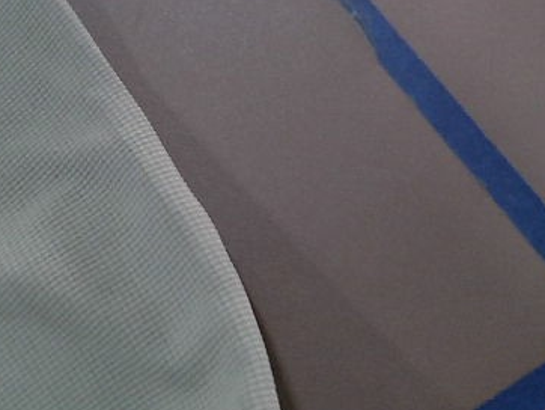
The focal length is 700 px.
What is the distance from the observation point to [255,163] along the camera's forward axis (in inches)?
8.49

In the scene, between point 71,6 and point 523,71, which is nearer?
point 523,71

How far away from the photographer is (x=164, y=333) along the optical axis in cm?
20.5

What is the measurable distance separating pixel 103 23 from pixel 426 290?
0.135 metres

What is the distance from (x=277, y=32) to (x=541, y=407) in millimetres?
132

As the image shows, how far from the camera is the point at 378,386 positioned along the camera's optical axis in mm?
199

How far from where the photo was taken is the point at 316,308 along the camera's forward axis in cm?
20.5

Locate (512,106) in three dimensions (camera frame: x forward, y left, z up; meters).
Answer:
(0.208, -0.068, 0.028)

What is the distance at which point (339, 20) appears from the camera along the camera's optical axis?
220 mm

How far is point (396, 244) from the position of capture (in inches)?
8.09

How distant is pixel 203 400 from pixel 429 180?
0.091 meters

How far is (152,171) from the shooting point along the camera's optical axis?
8.36 inches

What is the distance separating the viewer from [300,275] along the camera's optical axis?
0.208 metres

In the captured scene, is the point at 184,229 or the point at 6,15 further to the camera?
the point at 6,15

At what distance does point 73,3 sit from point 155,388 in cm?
13.2

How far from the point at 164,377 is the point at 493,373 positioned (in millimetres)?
92

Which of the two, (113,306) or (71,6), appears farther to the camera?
(71,6)

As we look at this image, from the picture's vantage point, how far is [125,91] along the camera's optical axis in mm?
222

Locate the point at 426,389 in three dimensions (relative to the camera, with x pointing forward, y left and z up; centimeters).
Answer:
(19.7, -4.2, -5.1)

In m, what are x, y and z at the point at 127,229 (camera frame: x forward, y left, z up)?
(0.213, 0.045, -0.008)

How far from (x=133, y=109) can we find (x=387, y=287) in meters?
0.096
